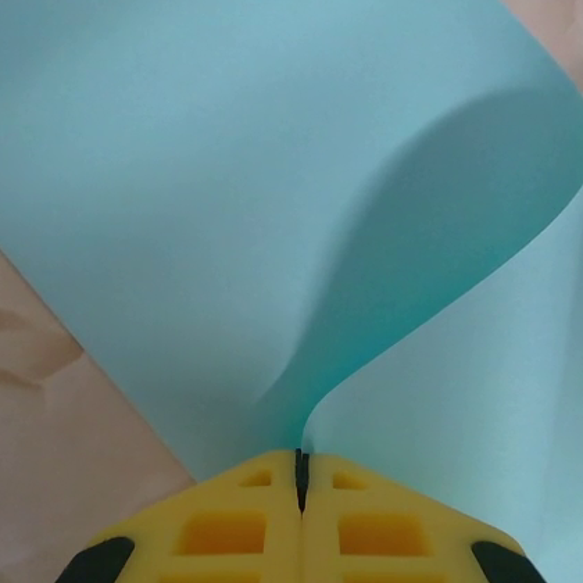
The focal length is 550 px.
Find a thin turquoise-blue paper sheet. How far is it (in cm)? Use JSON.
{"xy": [288, 176], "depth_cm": 9.7}
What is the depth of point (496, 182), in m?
0.105
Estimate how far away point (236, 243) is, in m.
0.096
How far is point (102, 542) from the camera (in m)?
0.063
